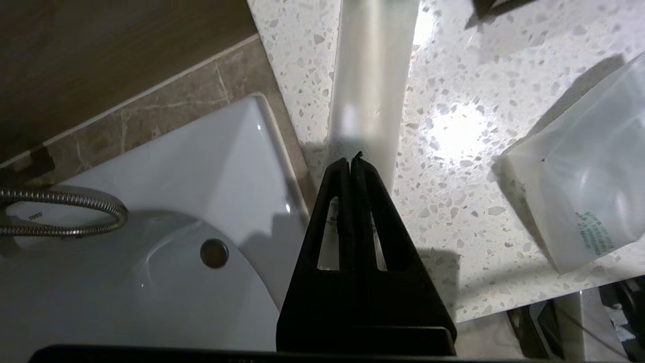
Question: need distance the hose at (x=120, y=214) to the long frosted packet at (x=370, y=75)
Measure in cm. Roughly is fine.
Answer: Around 48 cm

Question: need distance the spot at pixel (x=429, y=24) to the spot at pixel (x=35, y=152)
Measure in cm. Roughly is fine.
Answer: Around 65 cm

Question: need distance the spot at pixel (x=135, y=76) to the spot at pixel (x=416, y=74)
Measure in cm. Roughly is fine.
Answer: Around 42 cm

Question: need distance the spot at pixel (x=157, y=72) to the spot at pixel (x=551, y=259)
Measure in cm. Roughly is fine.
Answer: Around 49 cm

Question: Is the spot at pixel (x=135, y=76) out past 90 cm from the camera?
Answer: No

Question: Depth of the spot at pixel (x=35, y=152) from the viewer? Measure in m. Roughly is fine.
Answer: Around 0.53 m

